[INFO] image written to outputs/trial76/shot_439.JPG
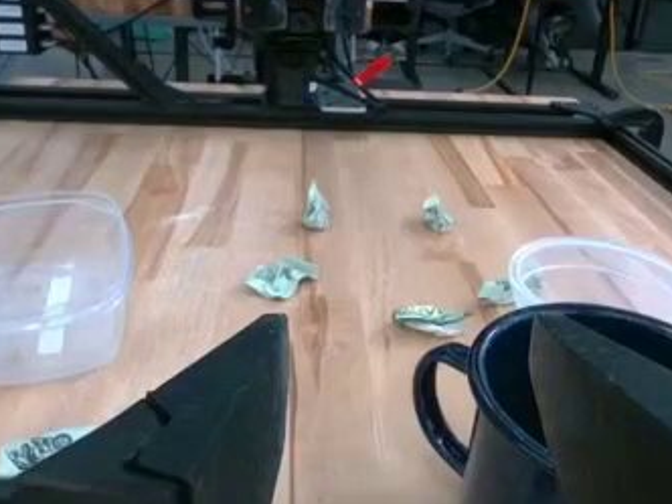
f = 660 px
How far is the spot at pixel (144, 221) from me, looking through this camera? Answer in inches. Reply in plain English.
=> 19.8 in.
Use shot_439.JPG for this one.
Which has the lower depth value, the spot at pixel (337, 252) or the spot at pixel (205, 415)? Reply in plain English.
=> That's the spot at pixel (205, 415).
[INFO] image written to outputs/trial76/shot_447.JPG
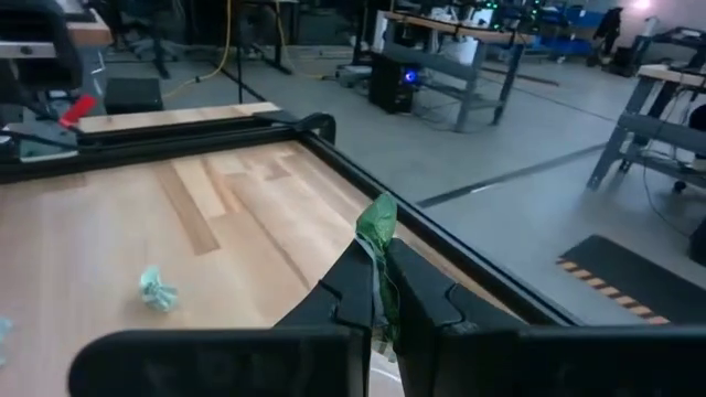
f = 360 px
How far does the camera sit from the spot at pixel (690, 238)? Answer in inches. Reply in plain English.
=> I'd estimate 79.9 in.
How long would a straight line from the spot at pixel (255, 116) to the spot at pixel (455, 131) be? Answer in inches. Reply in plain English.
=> Roughly 110.7 in in a straight line.
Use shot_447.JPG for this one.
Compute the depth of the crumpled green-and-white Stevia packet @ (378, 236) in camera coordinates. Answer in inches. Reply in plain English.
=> 4.3 in or so.
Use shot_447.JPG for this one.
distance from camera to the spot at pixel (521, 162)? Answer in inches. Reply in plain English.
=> Somewhere near 107.8 in.
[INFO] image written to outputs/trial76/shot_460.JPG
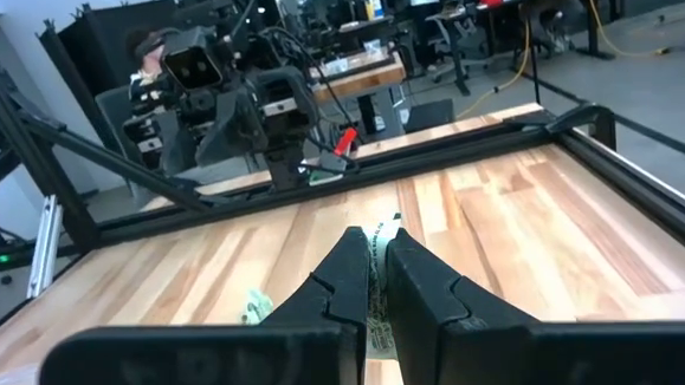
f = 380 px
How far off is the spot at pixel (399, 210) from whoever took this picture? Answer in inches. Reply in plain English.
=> 17.5 in, roughly.
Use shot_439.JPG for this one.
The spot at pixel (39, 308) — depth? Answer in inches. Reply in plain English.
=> Somewhere near 15.4 in.
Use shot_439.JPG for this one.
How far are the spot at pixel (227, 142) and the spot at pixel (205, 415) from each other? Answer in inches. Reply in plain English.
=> About 24.3 in.
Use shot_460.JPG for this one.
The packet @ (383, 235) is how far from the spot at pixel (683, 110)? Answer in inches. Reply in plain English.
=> They're about 112.9 in apart.
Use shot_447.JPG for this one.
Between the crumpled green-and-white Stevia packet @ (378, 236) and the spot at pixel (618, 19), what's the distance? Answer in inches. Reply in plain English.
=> My estimate is 257.1 in.
